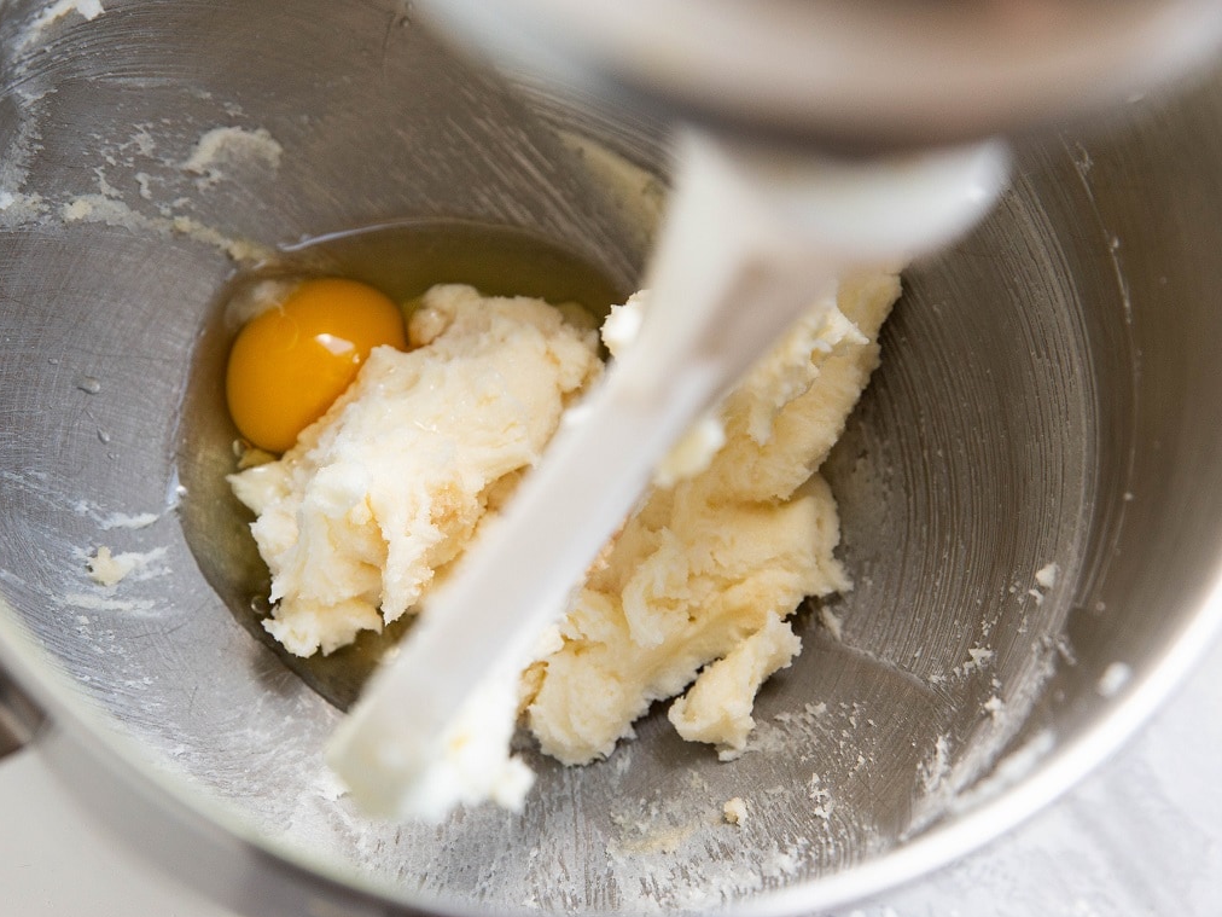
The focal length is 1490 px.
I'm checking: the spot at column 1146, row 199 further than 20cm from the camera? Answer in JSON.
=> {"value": true}
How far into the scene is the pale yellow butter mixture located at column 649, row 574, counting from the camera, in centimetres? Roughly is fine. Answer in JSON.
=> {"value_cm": 28}
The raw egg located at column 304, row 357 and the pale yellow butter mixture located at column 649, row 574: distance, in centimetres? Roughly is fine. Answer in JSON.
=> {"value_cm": 8}
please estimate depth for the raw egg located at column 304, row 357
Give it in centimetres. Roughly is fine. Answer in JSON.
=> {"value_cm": 30}
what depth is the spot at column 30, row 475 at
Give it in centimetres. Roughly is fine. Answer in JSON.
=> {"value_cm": 27}
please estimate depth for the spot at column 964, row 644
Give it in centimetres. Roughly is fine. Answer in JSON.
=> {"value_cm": 25}
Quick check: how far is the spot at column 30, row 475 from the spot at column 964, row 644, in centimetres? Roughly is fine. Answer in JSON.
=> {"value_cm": 17}
